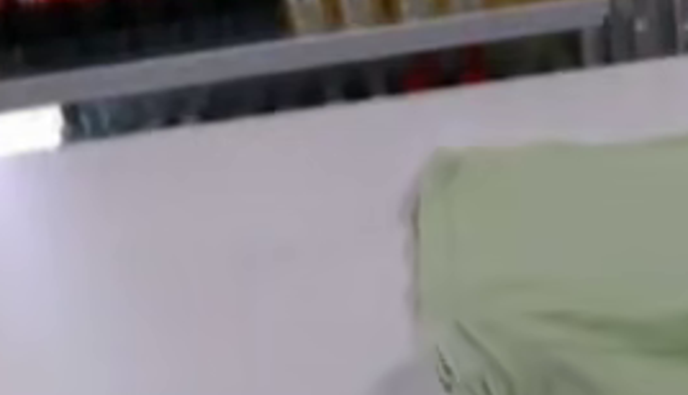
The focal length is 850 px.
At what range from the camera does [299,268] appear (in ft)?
1.440

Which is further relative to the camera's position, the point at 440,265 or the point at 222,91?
the point at 222,91

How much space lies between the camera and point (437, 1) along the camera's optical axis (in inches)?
45.45

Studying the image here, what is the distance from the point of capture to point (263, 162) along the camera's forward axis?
1.898 feet

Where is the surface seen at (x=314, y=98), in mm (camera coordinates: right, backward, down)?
(-44, -1420, -161)

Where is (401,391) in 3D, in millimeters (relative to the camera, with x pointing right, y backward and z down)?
(24, -334, 77)

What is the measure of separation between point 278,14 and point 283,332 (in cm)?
85.8

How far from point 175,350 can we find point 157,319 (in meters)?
0.034

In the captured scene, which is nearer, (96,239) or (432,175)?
(432,175)

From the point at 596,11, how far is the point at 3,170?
77.7 cm

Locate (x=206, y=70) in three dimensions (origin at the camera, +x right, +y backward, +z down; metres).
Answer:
(-0.183, -1.188, -0.171)

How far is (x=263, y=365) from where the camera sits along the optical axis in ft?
1.204

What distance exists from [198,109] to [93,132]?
23.9cm

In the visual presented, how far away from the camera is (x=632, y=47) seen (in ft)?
3.512

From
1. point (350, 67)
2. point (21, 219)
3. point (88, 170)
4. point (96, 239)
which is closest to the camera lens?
point (96, 239)

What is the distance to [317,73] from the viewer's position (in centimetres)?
143.0

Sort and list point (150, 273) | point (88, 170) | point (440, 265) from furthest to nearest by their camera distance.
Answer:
point (88, 170), point (150, 273), point (440, 265)

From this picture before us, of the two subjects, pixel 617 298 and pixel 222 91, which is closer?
pixel 617 298

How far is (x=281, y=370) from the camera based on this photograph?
0.363m

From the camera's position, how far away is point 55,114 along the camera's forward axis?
1734 millimetres

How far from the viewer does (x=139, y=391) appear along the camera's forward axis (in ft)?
1.206

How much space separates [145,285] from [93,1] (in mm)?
818

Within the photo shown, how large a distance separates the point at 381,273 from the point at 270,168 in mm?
173
